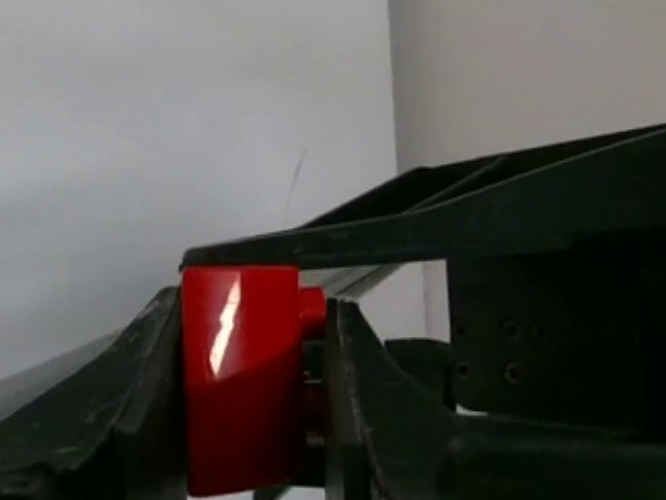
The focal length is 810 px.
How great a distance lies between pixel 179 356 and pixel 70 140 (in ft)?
1.100

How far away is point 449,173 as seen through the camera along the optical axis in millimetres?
198

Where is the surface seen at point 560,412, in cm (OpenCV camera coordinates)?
(5.0, 3.6, 18.3)

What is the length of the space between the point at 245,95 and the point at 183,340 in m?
0.489

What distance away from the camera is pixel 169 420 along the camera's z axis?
120 millimetres

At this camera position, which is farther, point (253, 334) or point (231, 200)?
point (231, 200)

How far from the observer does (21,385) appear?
40.6cm

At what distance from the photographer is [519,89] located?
858mm

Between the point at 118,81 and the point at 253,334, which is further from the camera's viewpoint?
the point at 118,81

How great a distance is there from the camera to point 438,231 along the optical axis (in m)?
0.145

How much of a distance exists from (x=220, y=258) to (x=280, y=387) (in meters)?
0.029

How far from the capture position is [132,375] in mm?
102

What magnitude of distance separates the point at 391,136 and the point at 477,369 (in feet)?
2.245

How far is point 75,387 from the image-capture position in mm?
95

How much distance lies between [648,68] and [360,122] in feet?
0.941

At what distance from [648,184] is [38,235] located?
1.120ft

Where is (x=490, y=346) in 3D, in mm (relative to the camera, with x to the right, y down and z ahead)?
(37, 23, 196)

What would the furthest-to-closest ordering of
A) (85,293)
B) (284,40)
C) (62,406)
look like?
(284,40) > (85,293) > (62,406)

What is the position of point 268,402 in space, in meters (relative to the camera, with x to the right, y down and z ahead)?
(-0.010, 0.024, 0.127)

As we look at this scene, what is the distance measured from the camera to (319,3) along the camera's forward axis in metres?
0.703

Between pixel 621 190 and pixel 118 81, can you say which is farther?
pixel 118 81

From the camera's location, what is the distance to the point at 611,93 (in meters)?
0.817

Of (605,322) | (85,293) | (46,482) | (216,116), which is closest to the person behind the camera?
(46,482)
